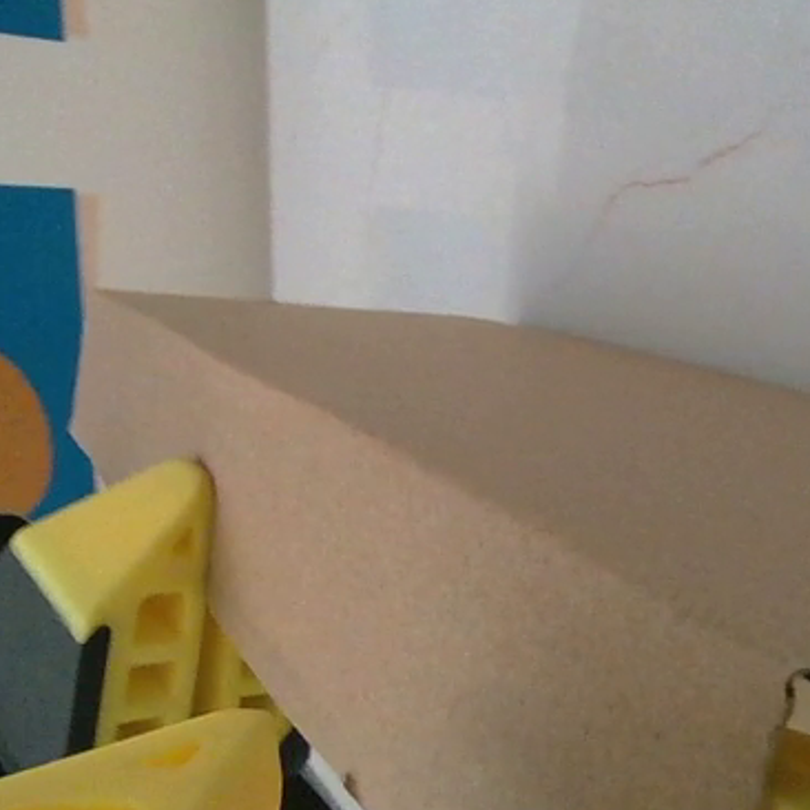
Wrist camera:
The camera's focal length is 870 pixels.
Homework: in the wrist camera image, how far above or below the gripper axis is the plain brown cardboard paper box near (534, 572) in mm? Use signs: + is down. -16
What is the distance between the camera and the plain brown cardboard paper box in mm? 96
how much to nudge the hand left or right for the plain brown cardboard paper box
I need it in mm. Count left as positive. -5
